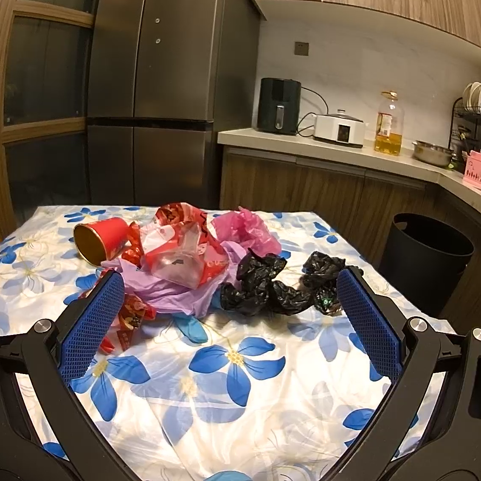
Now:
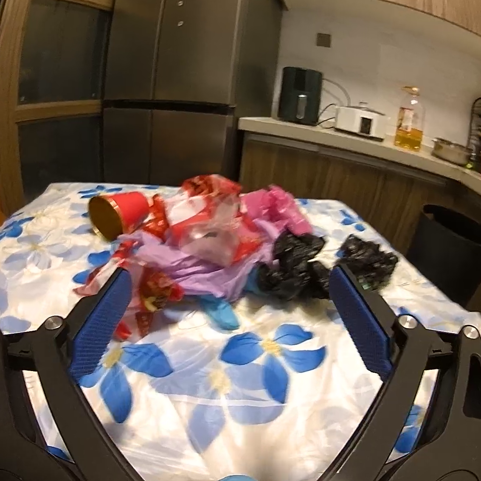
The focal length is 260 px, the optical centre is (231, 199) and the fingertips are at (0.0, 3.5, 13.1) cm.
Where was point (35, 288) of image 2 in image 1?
[32, 311]
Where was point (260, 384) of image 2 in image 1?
[223, 390]
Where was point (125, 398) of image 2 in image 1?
[111, 402]
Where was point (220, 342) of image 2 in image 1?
[189, 354]
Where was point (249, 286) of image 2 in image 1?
[216, 304]
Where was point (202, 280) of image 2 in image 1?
[173, 301]
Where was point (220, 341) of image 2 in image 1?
[190, 353]
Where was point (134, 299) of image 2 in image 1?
[114, 320]
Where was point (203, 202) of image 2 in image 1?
[173, 231]
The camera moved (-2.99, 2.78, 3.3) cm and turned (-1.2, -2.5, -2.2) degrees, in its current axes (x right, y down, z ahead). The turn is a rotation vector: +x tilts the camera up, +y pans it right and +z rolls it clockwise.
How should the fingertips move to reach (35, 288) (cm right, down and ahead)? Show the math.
In image 1: (32, 311)
Lens distortion: too large to triangulate
Estimated depth ≈ 21.4 cm
Right of the camera ≈ -21.7 cm
Down from the camera ≈ 9.8 cm
Offset = (right, down, depth) − fingertips = (-21.7, 9.8, 21.4) − (0.0, 3.5, 13.1) = (-21.7, 6.3, 8.3) cm
Would the fingertips close on that exact spot? no
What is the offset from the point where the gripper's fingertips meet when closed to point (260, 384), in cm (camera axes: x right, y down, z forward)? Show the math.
In image 1: (223, 390)
Lens distortion: too large to triangulate
Estimated depth ≈ 17.6 cm
Right of the camera ≈ 2.4 cm
Down from the camera ≈ 15.5 cm
Offset = (right, down, depth) − fingertips = (2.4, 15.5, 17.6) − (0.0, 3.5, 13.1) = (2.4, 12.0, 4.5) cm
Would the fingertips close on that exact spot? no
